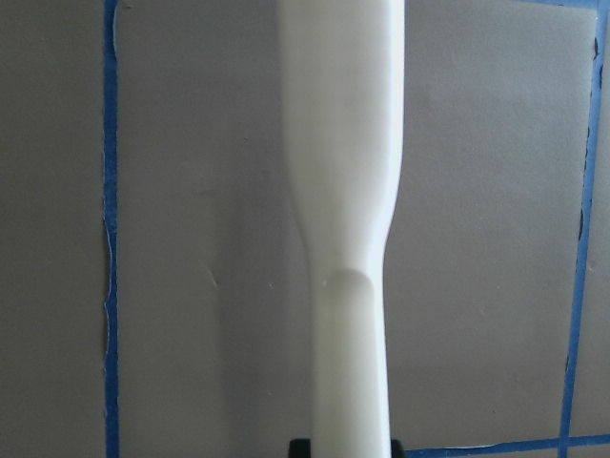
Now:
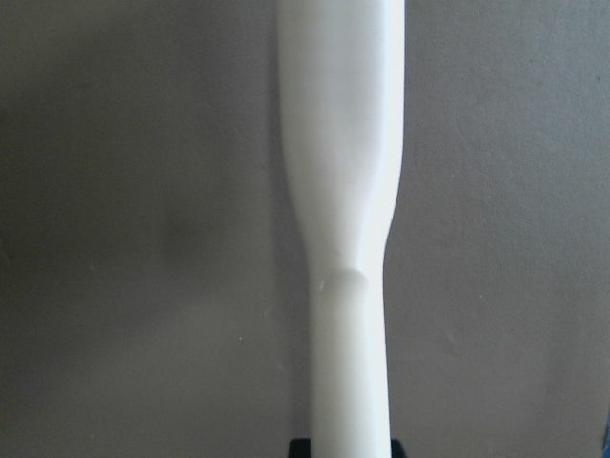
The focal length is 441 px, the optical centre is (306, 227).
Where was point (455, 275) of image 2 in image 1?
[483, 275]
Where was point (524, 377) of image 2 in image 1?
[522, 332]
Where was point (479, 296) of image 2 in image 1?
[497, 287]
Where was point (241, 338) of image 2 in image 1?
hidden
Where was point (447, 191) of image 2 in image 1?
[478, 226]
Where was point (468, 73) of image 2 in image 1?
[488, 158]
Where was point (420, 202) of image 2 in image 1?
[463, 234]
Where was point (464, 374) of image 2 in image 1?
[489, 333]
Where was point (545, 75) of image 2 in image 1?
[530, 157]
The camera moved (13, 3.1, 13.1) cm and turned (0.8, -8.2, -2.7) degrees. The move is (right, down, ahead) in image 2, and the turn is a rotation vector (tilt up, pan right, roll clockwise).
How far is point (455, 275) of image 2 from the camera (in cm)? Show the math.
Same point in image 1: (483, 275)
Lens distortion: small
Without the rotation = (483, 275) rotated by (-0.8, 8.2, 2.7) degrees = (559, 295)
Disparity in x = 559 - 455 = 104 px
Pixels from centre = 559 - 306 = 253 px
Depth = (focal length · move right - pixels from centre · move ahead) / disparity = (441 · 13 - 253 · 13.1) / 104 = (5733 - 3314.3) / 104 = 2418.7 / 104 = 23.3 cm
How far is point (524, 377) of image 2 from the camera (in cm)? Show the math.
Same point in image 1: (522, 332)
Lens distortion: small
Without the rotation = (522, 332) rotated by (-0.8, 8.2, 2.7) degrees = (602, 360)
Disparity in x = 602 - 524 = 78 px
Pixels from centre = 602 - 306 = 296 px
Depth = (focal length · move right - pixels from centre · move ahead) / disparity = (441 · 13 - 296 · 13.1) / 78 = (5733 - 3877.6) / 78 = 1855.4 / 78 = 23.8 cm
